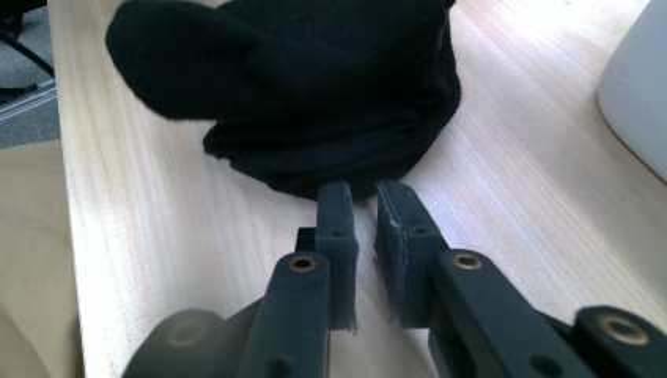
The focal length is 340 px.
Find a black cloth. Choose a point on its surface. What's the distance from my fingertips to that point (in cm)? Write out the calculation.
Where the fingertips would meet: pixel (360, 208), depth ≈ 11.2 cm
Black cloth: pixel (320, 77), depth ≈ 10.1 cm
Ahead = object depth - fingertip depth = 10.1 - 11.2 = -1.1 cm
Right of the fingertips ≈ -1.3 cm
Down from the fingertips ≈ -3.9 cm
Straight-line distance = √(ahead² + right² + down²) = √((-1.1)² + (-1.3)² + (-3.9)²) = 4.3 cm
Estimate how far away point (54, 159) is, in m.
0.219
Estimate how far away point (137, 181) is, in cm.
13.6
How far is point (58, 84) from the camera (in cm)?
16.5
